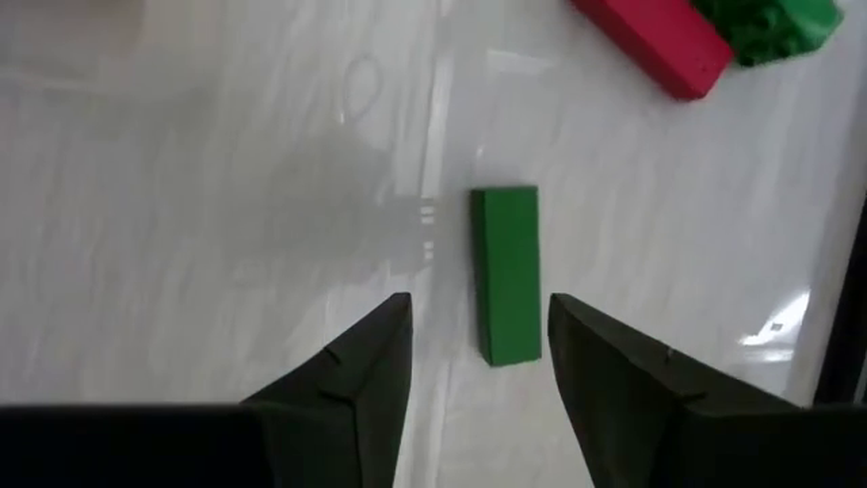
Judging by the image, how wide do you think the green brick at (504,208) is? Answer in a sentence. The true width of the green brick at (504,208) is 0.026 m.
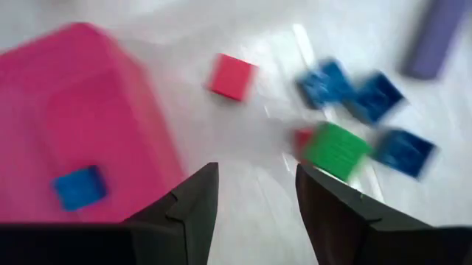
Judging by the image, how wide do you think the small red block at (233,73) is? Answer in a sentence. The true width of the small red block at (233,73) is 0.029 m.
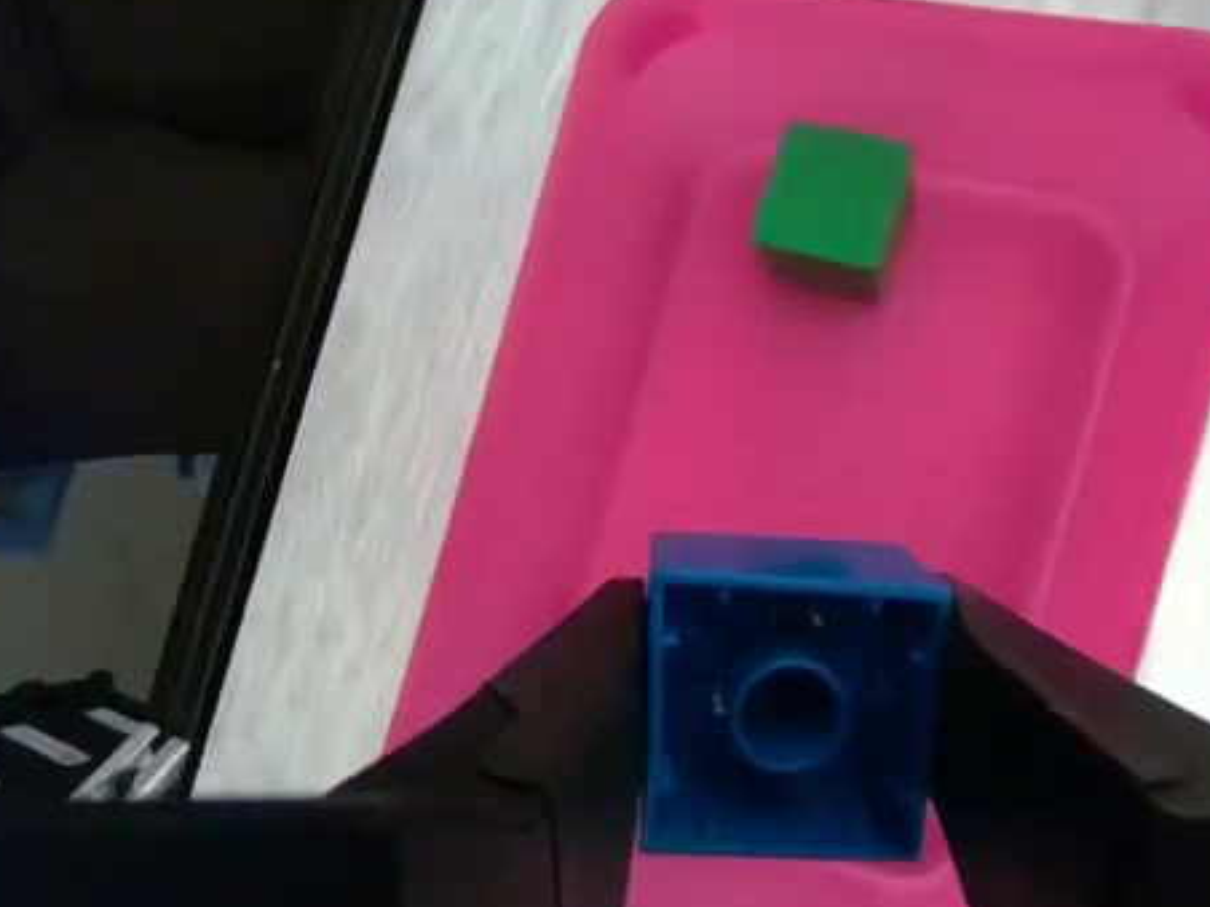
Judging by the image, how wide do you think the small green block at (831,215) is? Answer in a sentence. The true width of the small green block at (831,215) is 0.031 m.
